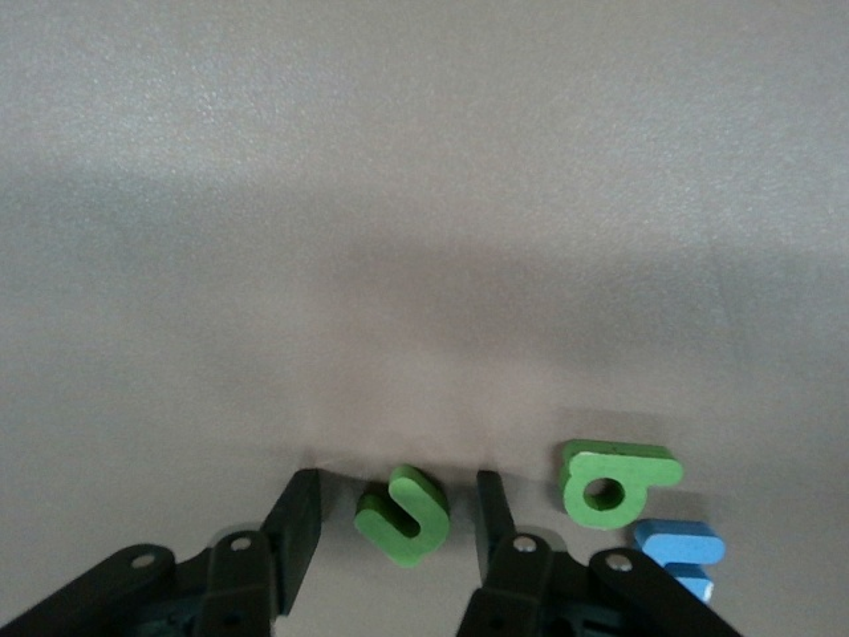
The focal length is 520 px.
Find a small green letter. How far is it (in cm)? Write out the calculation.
Position in the image: (629, 470)
Edge pixels: (617, 527), (623, 443)
Apparent size = sqrt((623 - 617)**2 + (527 - 443)**2) = 84 px
Real size ~ 2.4 cm
Distance = focal length * real size / apparent size = 520 * 2.4 / 84 = 14.9 cm
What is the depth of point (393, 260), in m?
0.139
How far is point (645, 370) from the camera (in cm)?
14.6
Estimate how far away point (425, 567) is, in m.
0.160
